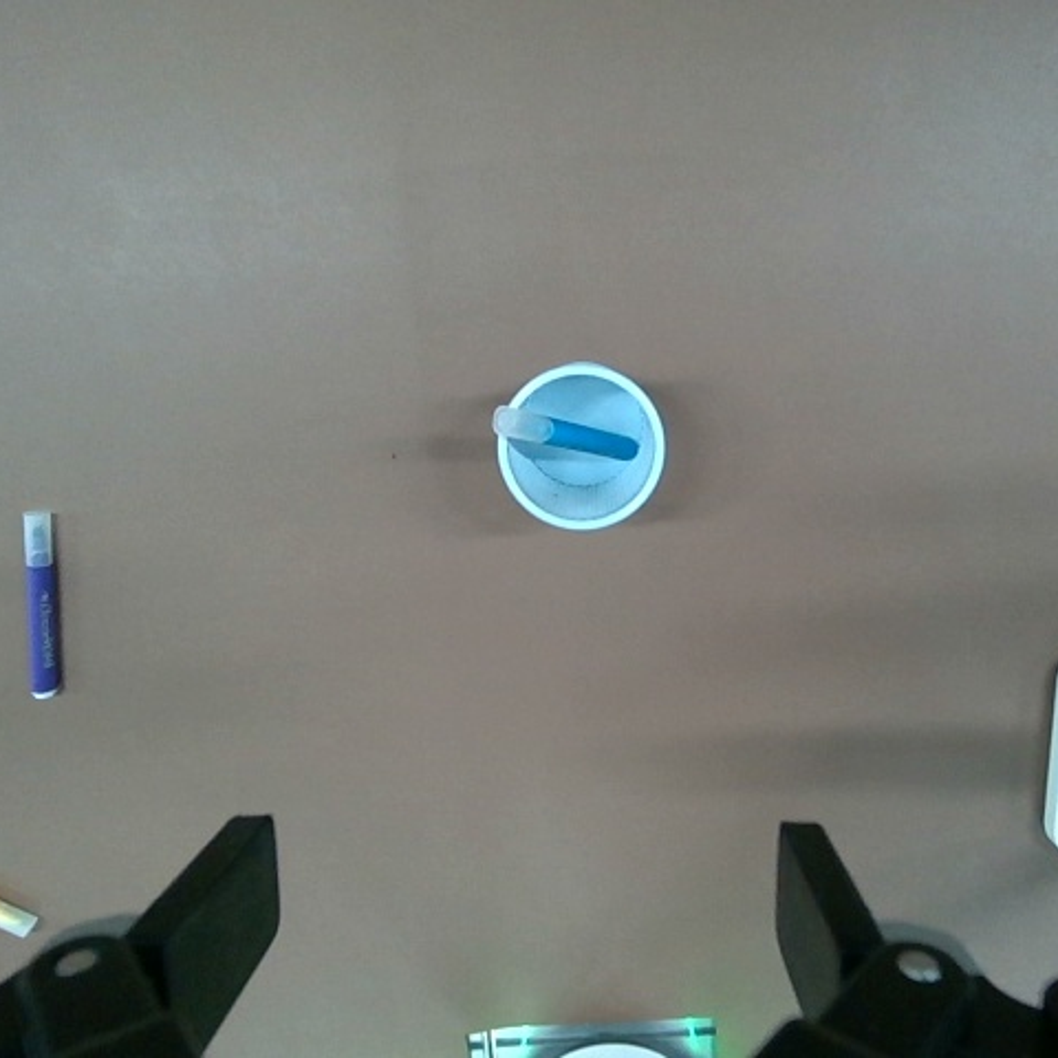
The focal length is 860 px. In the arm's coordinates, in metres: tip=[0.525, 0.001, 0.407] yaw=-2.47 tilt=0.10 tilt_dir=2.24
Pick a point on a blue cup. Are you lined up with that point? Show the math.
Blue cup: pixel (580, 490)
Where the gripper would land: (566, 512)
Error right in the picture ≈ 0.008 m
Error up in the picture ≈ 0.002 m
Picture right, in the arm's axes = (cos(yaw), sin(yaw)) = (cos(-2.47), sin(-2.47)) = (-0.783, -0.622)
Picture up, in the arm's axes = (-sin(yaw), cos(yaw)) = (0.622, -0.783)
Move = error right × picture right + error up × picture up = 0.008 × (-0.783, -0.622) + 0.002 × (0.622, -0.783) = (-0.005, -0.007) m
Target = tip + move = (0.525, 0.001) + (-0.005, -0.007) = (0.520, -0.006) m
Distance to move = √((-0.005)² + (-0.007)²) = 0.009 m
Lined up (within 0.02 m)? 0.009 < 0.02, so yes
